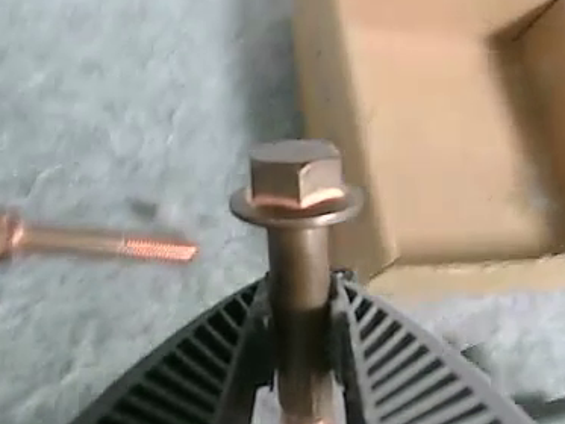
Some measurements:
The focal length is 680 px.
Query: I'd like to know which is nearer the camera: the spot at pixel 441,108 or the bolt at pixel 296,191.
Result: the bolt at pixel 296,191
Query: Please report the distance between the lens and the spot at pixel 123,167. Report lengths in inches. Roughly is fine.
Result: 11 in
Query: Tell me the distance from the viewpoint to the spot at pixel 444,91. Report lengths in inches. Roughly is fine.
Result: 14 in
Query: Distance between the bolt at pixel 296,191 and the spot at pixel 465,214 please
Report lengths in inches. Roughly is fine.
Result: 10 in
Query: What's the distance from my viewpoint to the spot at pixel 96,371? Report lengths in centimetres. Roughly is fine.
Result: 25 cm
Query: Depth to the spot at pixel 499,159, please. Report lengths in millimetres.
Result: 359 mm
